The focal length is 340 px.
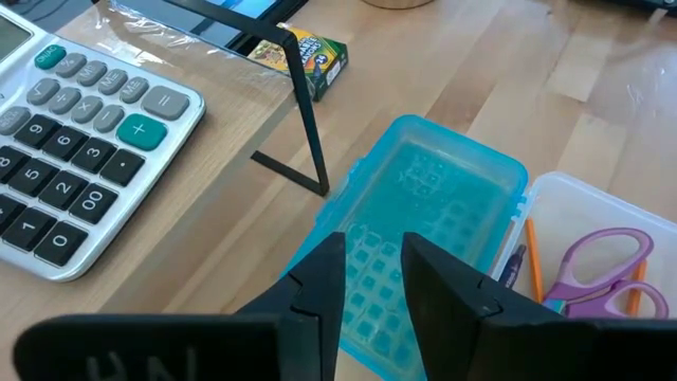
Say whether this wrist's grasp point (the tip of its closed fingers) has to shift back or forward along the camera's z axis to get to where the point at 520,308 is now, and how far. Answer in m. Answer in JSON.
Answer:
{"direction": "back", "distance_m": 0.049}

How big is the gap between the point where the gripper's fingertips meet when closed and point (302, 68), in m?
0.134

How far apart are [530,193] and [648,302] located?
12.1cm

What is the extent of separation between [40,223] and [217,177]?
0.261 ft

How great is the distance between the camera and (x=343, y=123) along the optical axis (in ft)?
1.251

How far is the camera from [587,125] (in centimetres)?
35.7

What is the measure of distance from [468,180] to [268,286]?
212 millimetres

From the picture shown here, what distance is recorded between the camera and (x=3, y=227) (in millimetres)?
154

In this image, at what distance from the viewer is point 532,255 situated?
28.9 cm

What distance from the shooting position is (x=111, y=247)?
0.541 feet

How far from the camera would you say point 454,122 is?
1.218ft

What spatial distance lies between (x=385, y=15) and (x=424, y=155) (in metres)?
0.239

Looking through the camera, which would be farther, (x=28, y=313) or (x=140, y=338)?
(x=28, y=313)

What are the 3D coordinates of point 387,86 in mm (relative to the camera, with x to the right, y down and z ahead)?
(55, -127, 403)

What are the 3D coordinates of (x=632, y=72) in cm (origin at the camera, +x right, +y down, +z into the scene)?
(33.3, -13.9, 38.8)

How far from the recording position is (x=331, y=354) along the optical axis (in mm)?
80

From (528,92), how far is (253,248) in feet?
1.124

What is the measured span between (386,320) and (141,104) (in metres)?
0.229

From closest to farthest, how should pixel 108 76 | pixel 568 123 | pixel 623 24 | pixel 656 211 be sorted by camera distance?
pixel 108 76, pixel 656 211, pixel 568 123, pixel 623 24

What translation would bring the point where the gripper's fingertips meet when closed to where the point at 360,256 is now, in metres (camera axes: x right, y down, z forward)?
(0.007, 0.036, 0.194)

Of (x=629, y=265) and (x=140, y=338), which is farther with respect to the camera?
(x=629, y=265)

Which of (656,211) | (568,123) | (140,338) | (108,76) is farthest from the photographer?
(568,123)

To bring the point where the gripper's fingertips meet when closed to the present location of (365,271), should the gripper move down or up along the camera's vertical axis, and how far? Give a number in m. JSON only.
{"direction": "down", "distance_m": 0.048}

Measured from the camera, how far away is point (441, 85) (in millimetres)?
398

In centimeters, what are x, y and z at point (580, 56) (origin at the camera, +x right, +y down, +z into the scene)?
(28.6, -16.5, 40.5)

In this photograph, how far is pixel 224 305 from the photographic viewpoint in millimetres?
295

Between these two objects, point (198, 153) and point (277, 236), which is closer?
point (198, 153)
